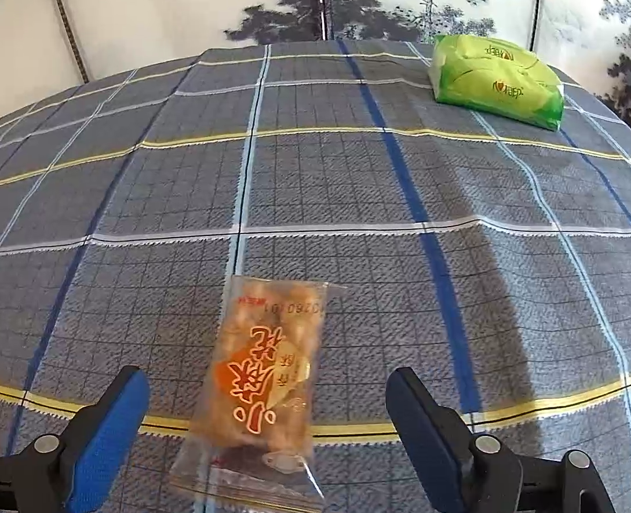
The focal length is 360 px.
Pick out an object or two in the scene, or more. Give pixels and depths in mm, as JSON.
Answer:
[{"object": "green tissue pack", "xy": [497, 82], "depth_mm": 272}]

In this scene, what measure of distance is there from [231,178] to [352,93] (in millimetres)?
168

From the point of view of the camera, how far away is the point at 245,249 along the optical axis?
0.622ft

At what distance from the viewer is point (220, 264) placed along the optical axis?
7.20 inches

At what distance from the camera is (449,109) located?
30.2cm

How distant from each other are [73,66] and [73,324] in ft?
2.293

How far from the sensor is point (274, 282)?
15.4cm

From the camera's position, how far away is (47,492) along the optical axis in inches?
1.70

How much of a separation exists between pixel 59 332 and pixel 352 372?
6.03 inches

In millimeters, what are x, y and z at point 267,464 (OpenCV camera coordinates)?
(-14, 70, 105)

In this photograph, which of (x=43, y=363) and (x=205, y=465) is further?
(x=43, y=363)

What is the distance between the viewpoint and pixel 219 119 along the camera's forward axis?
11.67 inches

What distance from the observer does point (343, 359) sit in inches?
5.80

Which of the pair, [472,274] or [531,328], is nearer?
[531,328]

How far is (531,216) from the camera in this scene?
0.679 feet

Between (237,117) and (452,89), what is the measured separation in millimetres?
201

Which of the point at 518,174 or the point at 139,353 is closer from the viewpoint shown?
the point at 139,353

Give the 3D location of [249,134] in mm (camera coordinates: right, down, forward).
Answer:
(-51, -99, 272)
